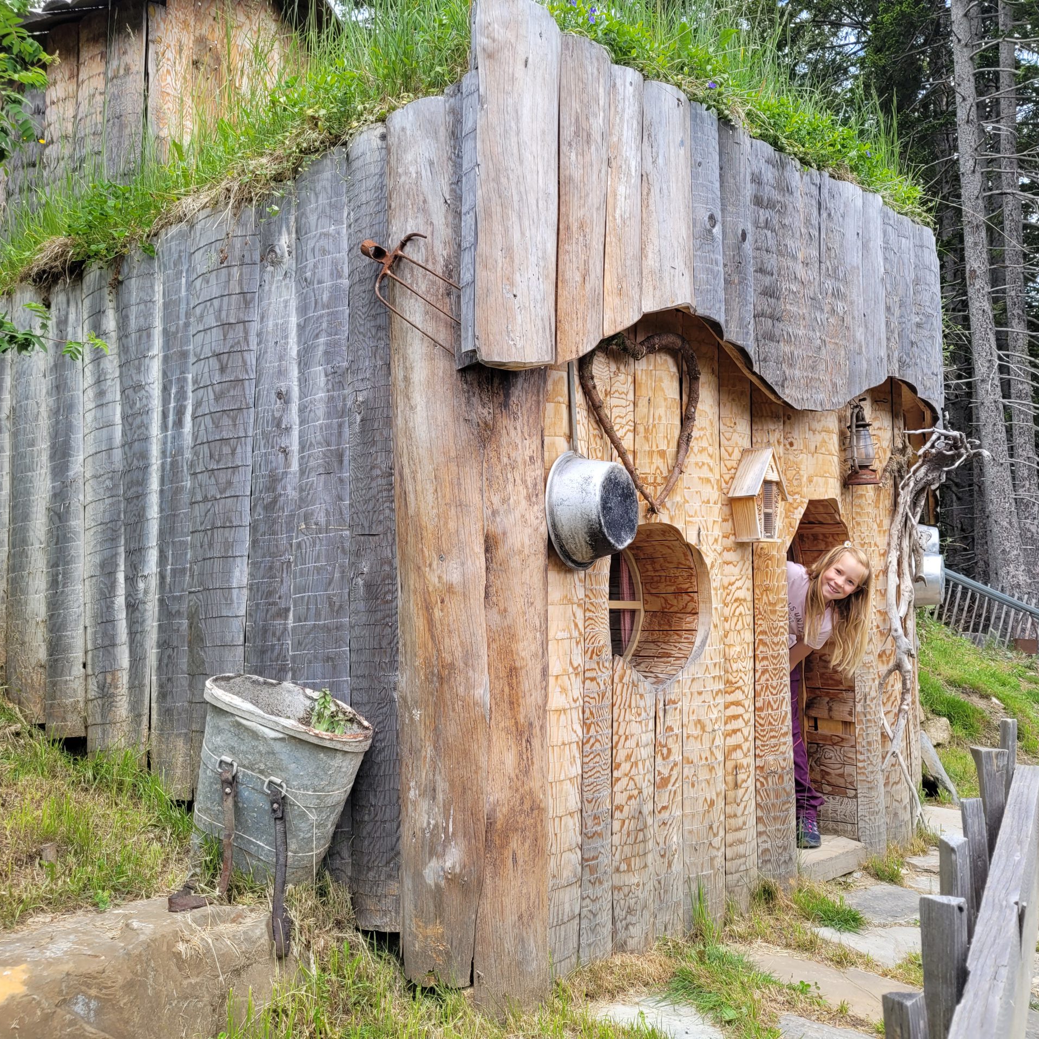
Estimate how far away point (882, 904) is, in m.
4.992
